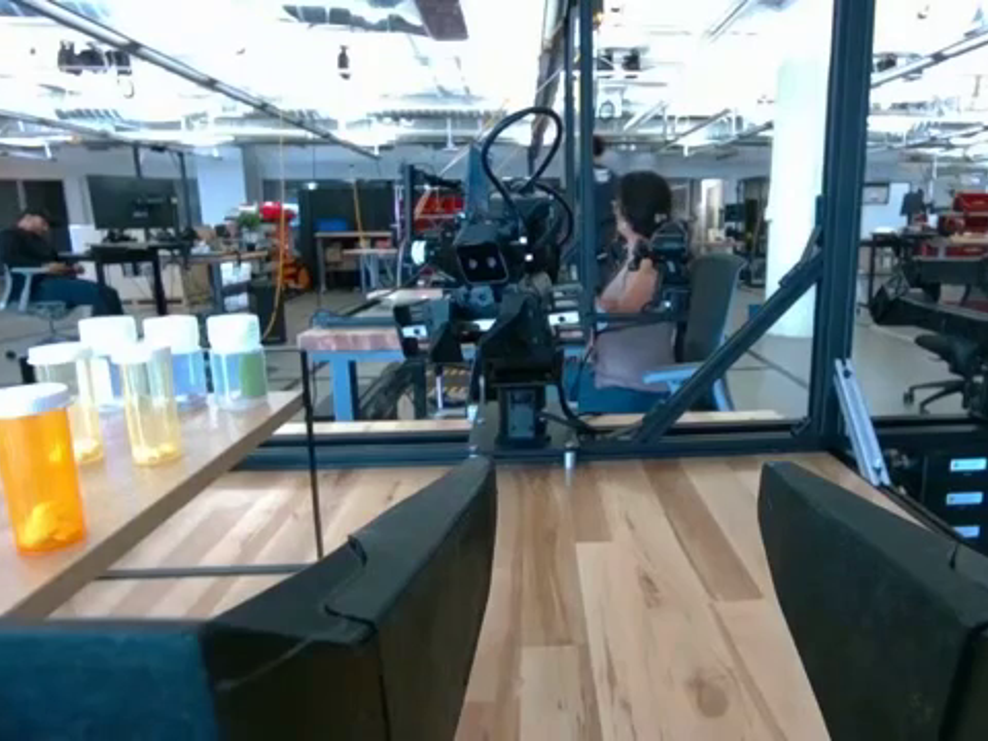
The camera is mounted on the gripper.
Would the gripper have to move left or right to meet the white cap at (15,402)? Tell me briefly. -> Left, that's it.
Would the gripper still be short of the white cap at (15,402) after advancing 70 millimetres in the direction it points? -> Yes
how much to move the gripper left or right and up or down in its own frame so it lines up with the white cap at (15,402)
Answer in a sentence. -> Go 220 millimetres left and 37 millimetres down.
